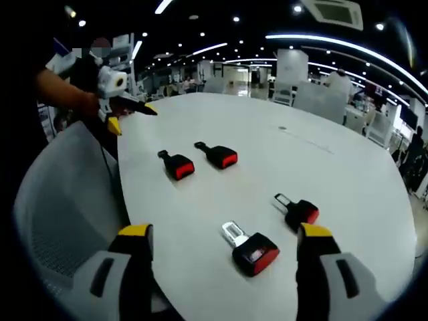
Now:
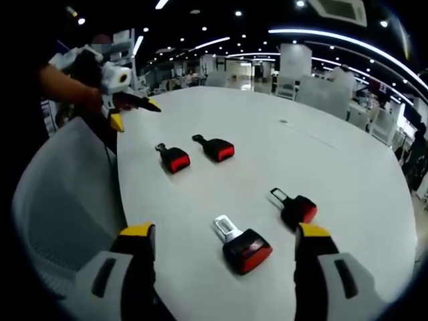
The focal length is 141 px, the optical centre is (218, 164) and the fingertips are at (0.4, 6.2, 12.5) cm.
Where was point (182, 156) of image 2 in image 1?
[187, 164]
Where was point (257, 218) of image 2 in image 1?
[262, 222]
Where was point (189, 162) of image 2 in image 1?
[193, 169]
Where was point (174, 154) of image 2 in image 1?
[178, 161]
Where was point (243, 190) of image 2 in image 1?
[248, 196]
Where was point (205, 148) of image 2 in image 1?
[208, 155]
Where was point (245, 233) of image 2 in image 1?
[253, 237]
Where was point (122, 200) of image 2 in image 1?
[126, 206]
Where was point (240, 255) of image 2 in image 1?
[250, 258]
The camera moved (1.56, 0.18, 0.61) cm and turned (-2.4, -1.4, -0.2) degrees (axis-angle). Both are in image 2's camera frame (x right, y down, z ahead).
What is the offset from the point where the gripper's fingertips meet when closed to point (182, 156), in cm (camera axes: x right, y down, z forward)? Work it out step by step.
Same point in image 1: (187, 164)
Lens distortion: small
With the camera's turn undone = (187, 164) rotated by (2.4, 1.4, 0.2) degrees = (191, 158)
Shift in x = 191 - 182 = 9 px, too small to triangulate
Depth by eye ≈ 29.1 cm
Right of the camera ≈ -7.5 cm
Down from the camera ≈ -1.5 cm
Offset = (right, down, depth) - fingertips = (-7.5, -1.5, 29.1) - (0.4, 6.2, 12.5) = (-7.9, -7.7, 16.6) cm
Would closing now pinch that exact spot? no
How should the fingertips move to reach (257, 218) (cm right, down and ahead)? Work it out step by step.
Same point in image 1: (262, 222)
Lens distortion: small
With the camera's turn undone = (262, 222) rotated by (2.4, 1.4, 0.2) degrees = (265, 216)
Shift in x = 265 - 257 = 8 px, too small to triangulate
Depth by eye ≈ 20.1 cm
Right of the camera ≈ 5.9 cm
Down from the camera ≈ 8.4 cm
Offset = (right, down, depth) - fingertips = (5.9, 8.4, 20.1) - (0.4, 6.2, 12.5) = (5.5, 2.2, 7.6) cm
Would closing now pinch that exact spot? no
